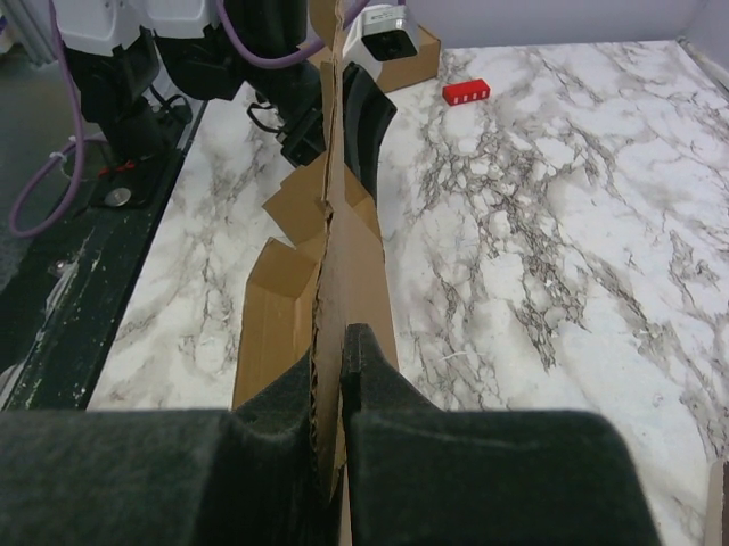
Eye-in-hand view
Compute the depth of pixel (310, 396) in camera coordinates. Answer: approximately 3.4 inches
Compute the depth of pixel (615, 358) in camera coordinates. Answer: approximately 14.4 inches
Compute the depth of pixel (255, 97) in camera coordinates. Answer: approximately 25.0 inches
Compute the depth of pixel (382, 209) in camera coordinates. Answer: approximately 19.1 inches
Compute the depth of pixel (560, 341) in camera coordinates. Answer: approximately 14.9 inches
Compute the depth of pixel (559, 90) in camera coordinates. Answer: approximately 24.0 inches
